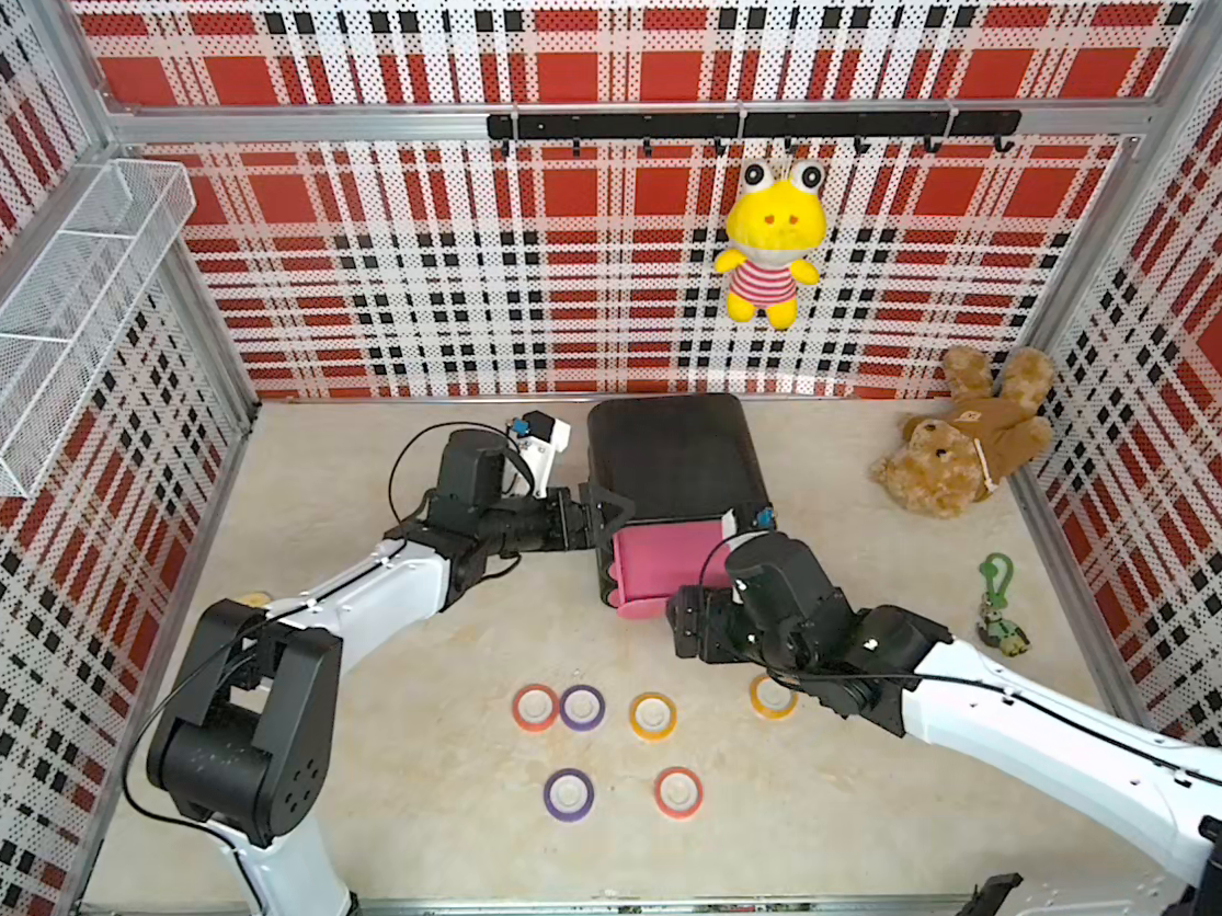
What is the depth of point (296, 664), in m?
0.491
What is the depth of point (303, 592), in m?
0.565
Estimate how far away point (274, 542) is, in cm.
108.7
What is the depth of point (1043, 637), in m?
0.979
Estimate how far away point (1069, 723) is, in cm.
48.8
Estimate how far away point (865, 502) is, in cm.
112.0
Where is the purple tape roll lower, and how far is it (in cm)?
(569, 792), 86.6 cm
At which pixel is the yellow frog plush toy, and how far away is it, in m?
(775, 229), 0.937 m
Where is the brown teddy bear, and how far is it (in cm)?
(939, 466), 104.2 cm
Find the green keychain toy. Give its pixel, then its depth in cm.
(998, 565), 104.7 cm
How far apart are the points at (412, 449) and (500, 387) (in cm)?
50.9
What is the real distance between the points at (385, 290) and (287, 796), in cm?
80.0
